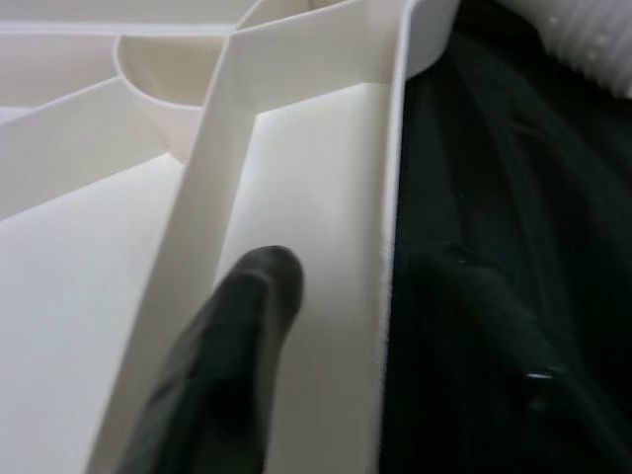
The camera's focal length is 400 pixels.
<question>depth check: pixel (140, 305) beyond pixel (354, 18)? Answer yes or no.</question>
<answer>no</answer>
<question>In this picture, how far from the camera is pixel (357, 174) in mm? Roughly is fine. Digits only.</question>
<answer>148</answer>
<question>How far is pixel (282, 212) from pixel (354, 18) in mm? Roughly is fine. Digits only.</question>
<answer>80</answer>
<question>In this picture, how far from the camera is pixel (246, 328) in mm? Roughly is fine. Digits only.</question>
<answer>62</answer>
